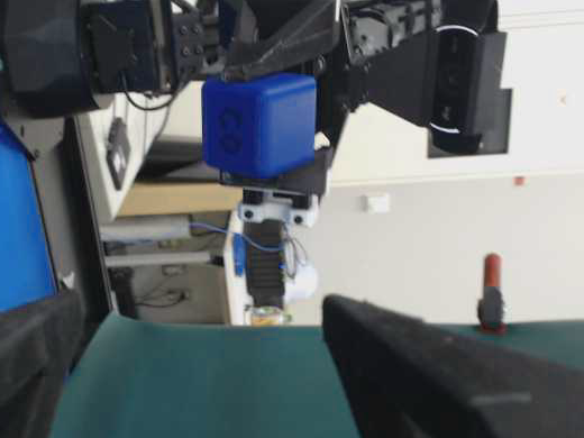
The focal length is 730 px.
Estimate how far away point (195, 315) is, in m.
3.18
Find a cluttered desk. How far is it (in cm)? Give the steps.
Position in the image: (162, 200)
Opposite edges: (178, 182), (179, 214)
Size in pixels = √((179 − 178)² + (214 − 182)²) = 32 px
True size ≈ 11.0 cm
Distance from the camera = focal length × true size / size in pixels = 730 × 11.0 / 32 = 250.9 cm
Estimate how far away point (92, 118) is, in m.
1.11
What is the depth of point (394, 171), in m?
2.64
